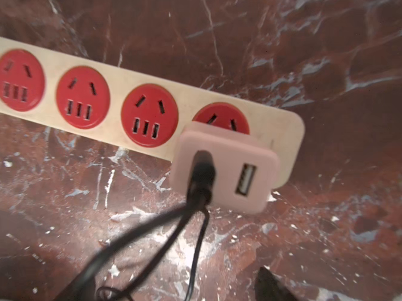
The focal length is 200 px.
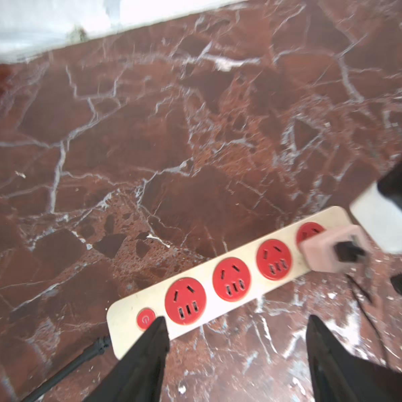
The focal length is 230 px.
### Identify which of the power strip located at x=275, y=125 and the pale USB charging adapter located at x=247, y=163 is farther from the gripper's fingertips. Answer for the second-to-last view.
The power strip.

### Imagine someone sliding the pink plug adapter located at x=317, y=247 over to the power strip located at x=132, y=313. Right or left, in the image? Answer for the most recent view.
Left.

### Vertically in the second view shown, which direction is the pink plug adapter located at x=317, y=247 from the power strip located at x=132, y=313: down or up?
Up.

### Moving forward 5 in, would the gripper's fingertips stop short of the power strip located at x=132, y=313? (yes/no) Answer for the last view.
No.

